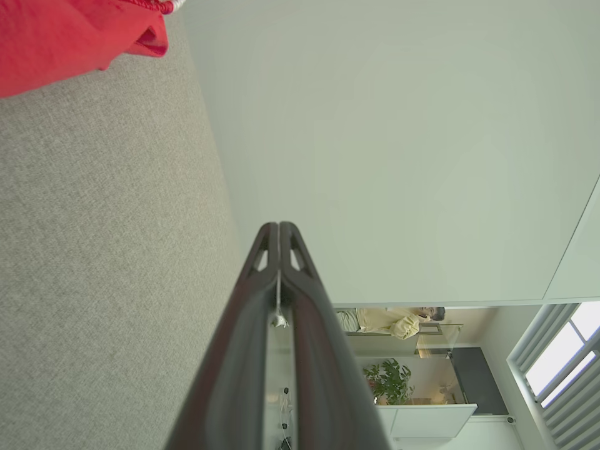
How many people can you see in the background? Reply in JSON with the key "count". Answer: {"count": 1}
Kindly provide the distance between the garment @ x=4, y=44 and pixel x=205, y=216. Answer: about 24.2 cm
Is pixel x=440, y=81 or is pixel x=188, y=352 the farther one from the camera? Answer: pixel x=440, y=81
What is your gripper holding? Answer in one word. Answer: Nothing
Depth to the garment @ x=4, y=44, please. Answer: about 8.9 cm
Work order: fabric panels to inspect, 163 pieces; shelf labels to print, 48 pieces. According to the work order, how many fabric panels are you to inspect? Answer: You are to inspect 163 fabric panels.
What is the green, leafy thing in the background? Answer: It is a plant.
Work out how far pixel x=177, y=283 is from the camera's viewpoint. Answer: about 25.8 cm
